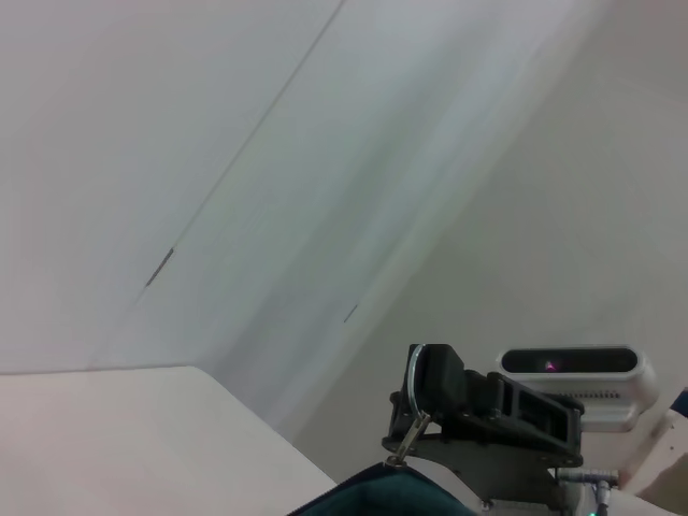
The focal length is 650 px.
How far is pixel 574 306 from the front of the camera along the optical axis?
154.0 centimetres

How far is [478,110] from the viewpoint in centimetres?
117.9

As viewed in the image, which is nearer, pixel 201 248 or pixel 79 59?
pixel 79 59

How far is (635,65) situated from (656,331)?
24.22 inches

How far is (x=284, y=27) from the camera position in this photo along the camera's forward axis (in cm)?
54.5

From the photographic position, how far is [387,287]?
1.449 metres

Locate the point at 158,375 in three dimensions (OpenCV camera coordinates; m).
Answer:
(-0.201, 0.129, 0.742)

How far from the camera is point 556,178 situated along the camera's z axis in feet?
5.098

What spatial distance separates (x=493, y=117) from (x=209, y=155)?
86.6 cm

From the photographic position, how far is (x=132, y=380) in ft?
2.254

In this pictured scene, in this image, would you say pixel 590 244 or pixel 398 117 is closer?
pixel 398 117

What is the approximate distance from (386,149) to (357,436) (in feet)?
2.859

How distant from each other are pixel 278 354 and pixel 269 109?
1.874 feet

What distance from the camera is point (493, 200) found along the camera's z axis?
157.8cm

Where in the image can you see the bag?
[393, 499]

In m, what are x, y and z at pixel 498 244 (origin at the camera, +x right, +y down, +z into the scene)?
(0.387, -0.040, 1.572)

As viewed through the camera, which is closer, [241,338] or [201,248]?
[201,248]

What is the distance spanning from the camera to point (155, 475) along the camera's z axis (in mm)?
542
